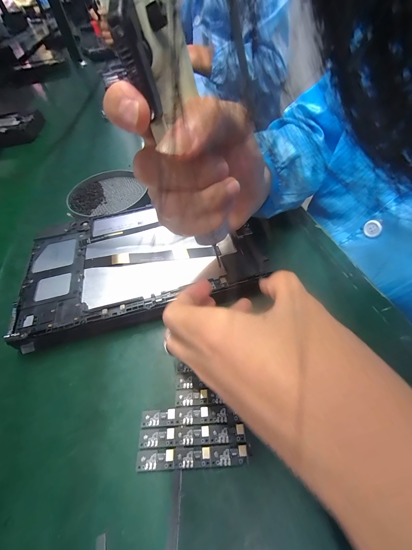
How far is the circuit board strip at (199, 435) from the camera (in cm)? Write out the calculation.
Edges: (139, 439), (245, 433)
Real span ≈ 7.6 cm
Span in pixels = √((245 - 139)² + (439 - 433)²) = 106 px
Focal length ≈ 220 px
Distance = focal length · real span / span in pixels = 220 · 7.6 / 106 = 15.8 cm
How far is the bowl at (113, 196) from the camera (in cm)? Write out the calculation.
Edges: (67, 207), (144, 186)
Real span ≈ 12.0 cm
Span in pixels = √((144 - 67)² + (207 - 186)²) = 80 px
Distance = focal length · real span / span in pixels = 220 · 12.0 / 80 = 33.0 cm
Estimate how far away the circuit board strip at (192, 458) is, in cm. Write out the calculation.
Edges: (136, 462), (248, 455)
Real span ≈ 7.6 cm
Span in pixels = √((248 - 136)² + (462 - 455)²) = 112 px
Distance = focal length · real span / span in pixels = 220 · 7.6 / 112 = 14.9 cm
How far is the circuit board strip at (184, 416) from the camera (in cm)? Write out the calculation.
Edges: (141, 420), (236, 415)
Real span ≈ 7.1 cm
Span in pixels = √((236 - 141)² + (420 - 415)²) = 95 px
Distance = focal length · real span / span in pixels = 220 · 7.1 / 95 = 16.4 cm
